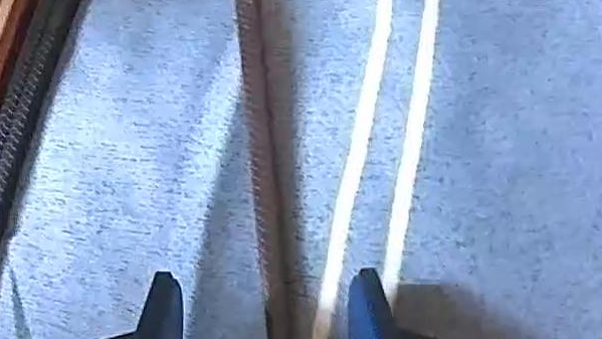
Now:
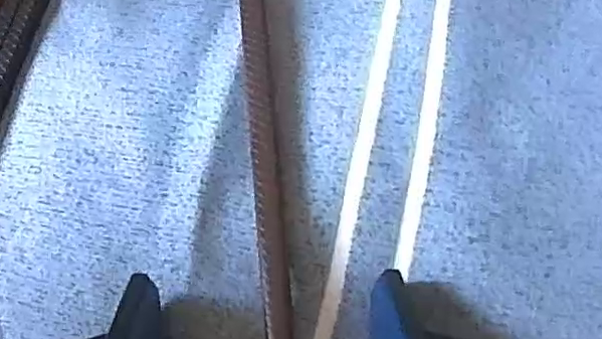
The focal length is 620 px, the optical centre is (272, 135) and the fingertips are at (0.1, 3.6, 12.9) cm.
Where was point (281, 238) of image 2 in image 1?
[280, 254]
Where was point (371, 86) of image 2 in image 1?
[362, 107]
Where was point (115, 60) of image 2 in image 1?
[127, 96]
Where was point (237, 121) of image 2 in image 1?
[239, 149]
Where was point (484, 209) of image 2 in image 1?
[470, 214]
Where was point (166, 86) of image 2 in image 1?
[175, 118]
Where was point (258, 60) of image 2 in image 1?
[257, 90]
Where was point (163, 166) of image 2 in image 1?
[173, 193]
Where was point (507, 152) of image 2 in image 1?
[491, 158]
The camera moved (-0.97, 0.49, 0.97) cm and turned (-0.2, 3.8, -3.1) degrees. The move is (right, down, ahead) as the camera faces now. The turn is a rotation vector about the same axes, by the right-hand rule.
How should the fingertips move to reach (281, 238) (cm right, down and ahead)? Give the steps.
In image 1: (280, 254)
Lens distortion: small
With the camera's turn undone = (280, 254) rotated by (0.2, -3.8, 3.1) degrees = (232, 251)
Parallax in x = 232 − 281 = -49 px
Pixels from centre = 232 − 272 = -40 px
Depth = (focal length × move right − pixels from centre × move ahead) / parallax = (620 × (-0.97) − (-40) × 0.97) / (-49) = (-601.4 − (-38.8)) / (-49) = -562.6 / (-49) = 11.5 cm
Right of the camera = (x − centre x) × depth / focal length = (281 − 272) × 11.5 / 620 = 0.2 cm
Down from the camera = (y − centre y) × depth / focal length = (238 − 135) × 11.5 / 620 = 1.9 cm
From the fingertips = (right, down, depth) − fingertips = (0.2, 1.9, 11.5) − (0.1, 3.6, 12.9) = (0.1, -1.7, -1.4) cm
If I closed now, would that point be between the fingertips? no
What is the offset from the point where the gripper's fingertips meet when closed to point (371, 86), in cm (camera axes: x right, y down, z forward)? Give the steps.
In image 1: (362, 107)
Lens distortion: small
With the camera's turn undone = (362, 107) rotated by (0.2, -3.8, 3.1) degrees = (322, 109)
Parallax in x = 322 − 371 = -49 px
Pixels from centre = 322 − 272 = 50 px
Depth = (focal length × move right − pixels from centre × move ahead) / parallax = (620 × (-0.97) − 50 × 0.97) / (-49) = (-601.4 − 48.5) / (-49) = -649.9 / (-49) = 13.3 cm
Right of the camera = (x − centre x) × depth / focal length = (371 − 272) × 13.3 / 620 = 2.1 cm
Down from the camera = (y − centre y) × depth / focal length = (86 − 135) × 13.3 / 620 = -1.1 cm
From the fingertips = (right, down, depth) − fingertips = (2.1, -1.1, 13.3) − (0.1, 3.6, 12.9) = (2.0, -4.7, 0.4) cm
If I closed now, would that point be between the fingertips? no
